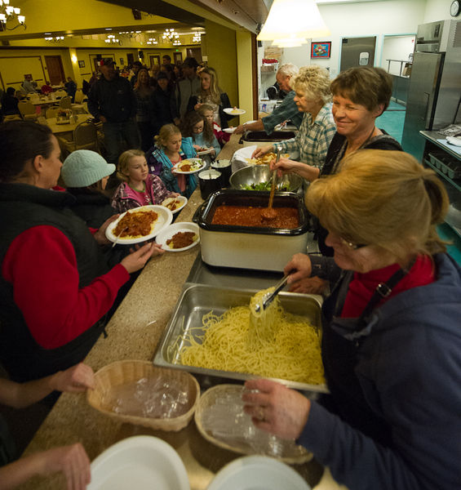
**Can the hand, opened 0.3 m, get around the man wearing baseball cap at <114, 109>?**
no

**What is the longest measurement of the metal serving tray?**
0.48 m

